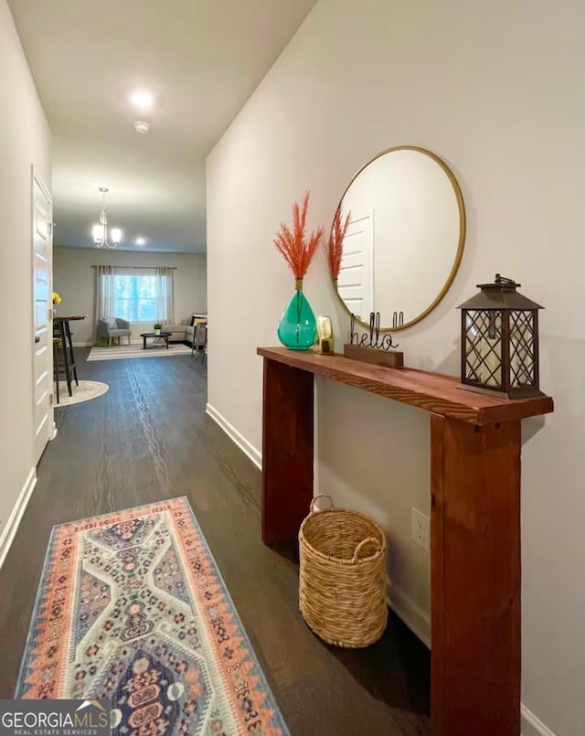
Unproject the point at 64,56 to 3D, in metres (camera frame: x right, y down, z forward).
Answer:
(-1.32, -1.80, 2.27)

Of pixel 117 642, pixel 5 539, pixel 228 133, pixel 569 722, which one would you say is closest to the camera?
pixel 569 722

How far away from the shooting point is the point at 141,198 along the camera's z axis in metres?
5.30

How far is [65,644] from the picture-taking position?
129cm

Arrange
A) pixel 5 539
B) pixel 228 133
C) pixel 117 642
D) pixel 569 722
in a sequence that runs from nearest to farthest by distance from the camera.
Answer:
pixel 569 722 < pixel 117 642 < pixel 5 539 < pixel 228 133

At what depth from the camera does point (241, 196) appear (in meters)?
2.90

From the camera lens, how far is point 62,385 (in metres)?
5.14

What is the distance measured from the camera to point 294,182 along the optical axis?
2.10m

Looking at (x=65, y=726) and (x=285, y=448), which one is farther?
(x=285, y=448)

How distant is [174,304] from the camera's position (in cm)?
1090

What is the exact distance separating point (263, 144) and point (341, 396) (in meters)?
1.76

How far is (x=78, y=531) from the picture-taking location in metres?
1.94

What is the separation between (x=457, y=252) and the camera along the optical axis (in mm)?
1160

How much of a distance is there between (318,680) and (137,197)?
562cm

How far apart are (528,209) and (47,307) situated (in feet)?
11.0

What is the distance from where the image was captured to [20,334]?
87.8 inches

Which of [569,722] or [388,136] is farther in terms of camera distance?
[388,136]

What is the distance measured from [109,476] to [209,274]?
2.11 metres

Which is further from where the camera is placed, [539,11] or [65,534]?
[65,534]

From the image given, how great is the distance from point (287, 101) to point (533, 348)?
6.57 feet

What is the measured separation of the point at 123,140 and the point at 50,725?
151 inches

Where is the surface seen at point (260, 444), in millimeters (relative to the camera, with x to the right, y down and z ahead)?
(-223, 528, 2701)

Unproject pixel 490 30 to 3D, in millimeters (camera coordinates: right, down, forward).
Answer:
(524, -892, 1039)
